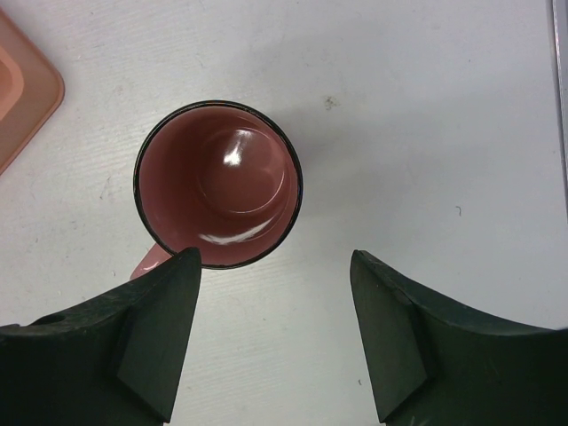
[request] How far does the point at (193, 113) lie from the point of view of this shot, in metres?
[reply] Its depth is about 0.174 m.
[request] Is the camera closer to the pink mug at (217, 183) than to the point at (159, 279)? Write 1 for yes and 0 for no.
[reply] 0
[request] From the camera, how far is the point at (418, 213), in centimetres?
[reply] I'd estimate 30.1 cm.
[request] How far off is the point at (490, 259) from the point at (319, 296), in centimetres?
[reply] Looks like 15.7 cm.
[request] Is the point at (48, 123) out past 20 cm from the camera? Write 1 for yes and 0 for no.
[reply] 1
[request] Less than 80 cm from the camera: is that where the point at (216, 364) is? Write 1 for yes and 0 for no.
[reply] 1
